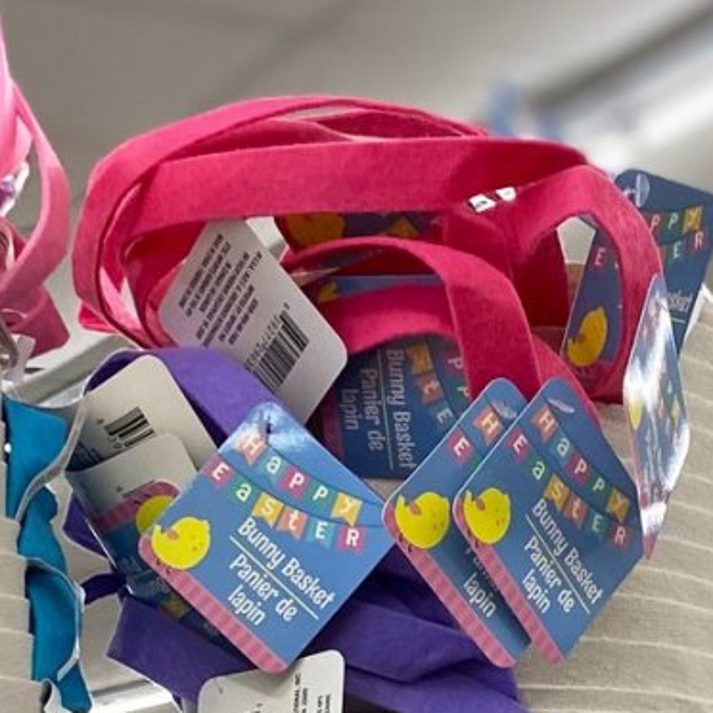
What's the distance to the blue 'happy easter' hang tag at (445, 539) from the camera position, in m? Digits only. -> 0.706
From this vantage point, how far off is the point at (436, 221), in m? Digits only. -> 0.755
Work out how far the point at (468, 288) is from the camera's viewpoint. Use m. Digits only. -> 0.722
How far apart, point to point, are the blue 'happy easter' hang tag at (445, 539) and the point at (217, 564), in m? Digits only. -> 0.054
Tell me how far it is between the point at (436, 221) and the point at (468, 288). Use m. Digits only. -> 0.040
